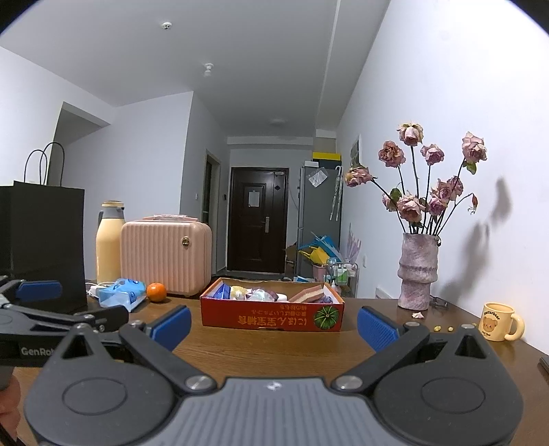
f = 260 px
Which lies at the greater depth: pixel <308, 425> or pixel <90, 120>?
A) pixel <90, 120>
B) pixel <308, 425>
Answer:
A
Is the red cardboard box at <271, 317> farther from the camera than the brown tabletop at <275, 347>?
A) No
B) Yes
Answer:
B
Pixel <441, 58>: more than 0.4 m from the lens or not?
A) No
B) Yes
Answer:
B
